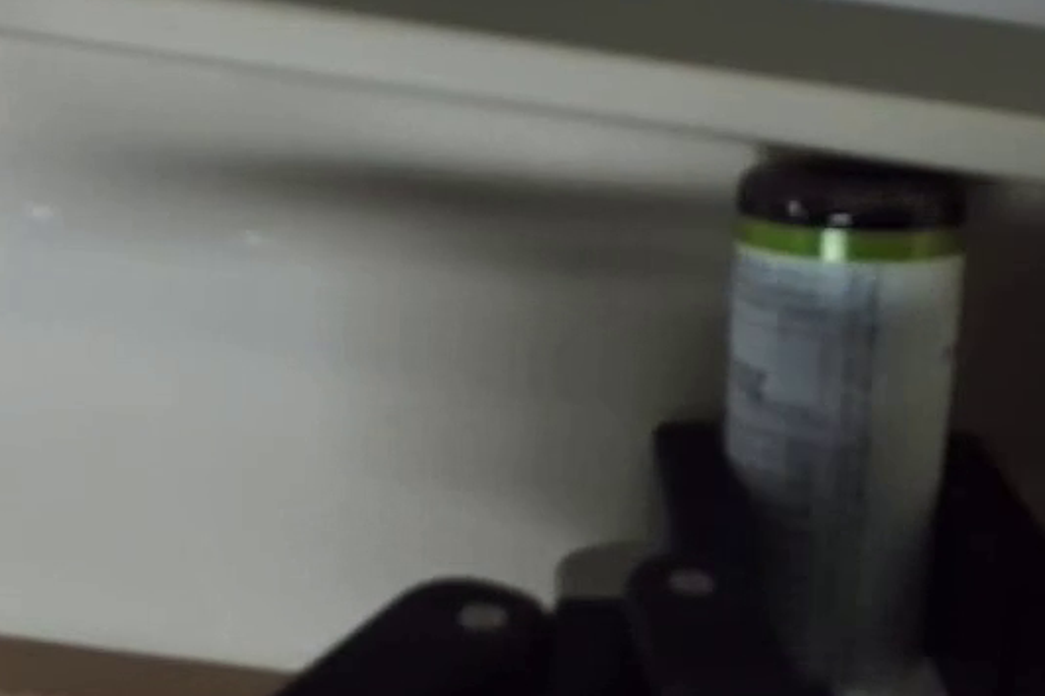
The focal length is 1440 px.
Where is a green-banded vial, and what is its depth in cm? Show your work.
Pixel: (845, 457)
Edges: (723, 437), (945, 453)
Apparent span = √((945 − 723)² + (453 − 437)²) = 223 px
Actual span ≈ 2.3 cm
Distance from the camera = focal length × actual span / apparent span = 1440 × 2.3 / 223 = 14.9 cm
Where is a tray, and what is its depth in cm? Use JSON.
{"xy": [87, 8], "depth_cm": 13.9}
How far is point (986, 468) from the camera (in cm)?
15.5
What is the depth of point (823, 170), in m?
0.152
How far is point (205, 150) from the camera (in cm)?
16.1
